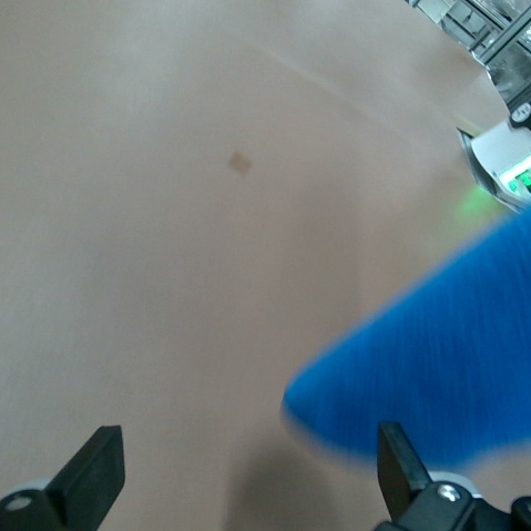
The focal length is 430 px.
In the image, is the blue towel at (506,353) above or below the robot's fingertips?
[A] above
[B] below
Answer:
[A]
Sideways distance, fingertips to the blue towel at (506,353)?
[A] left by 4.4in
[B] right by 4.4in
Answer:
[B]
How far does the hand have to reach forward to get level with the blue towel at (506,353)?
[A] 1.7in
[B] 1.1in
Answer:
[B]
